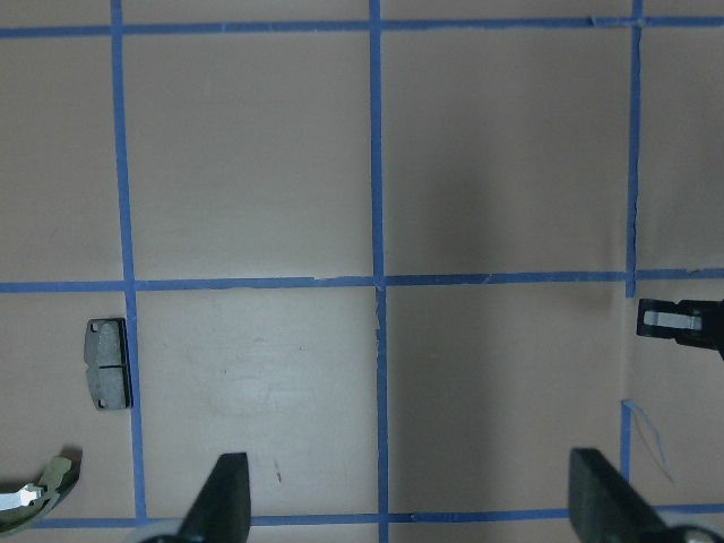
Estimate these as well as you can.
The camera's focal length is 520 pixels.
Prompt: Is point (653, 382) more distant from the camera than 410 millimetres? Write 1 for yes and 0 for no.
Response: 1

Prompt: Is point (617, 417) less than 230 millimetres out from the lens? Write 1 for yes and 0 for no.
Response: 0

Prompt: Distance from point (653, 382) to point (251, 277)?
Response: 404 millimetres.

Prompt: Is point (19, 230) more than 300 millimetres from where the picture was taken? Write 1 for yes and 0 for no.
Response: 1

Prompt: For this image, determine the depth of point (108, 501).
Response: 518 millimetres.

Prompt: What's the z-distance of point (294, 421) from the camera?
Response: 513 millimetres.

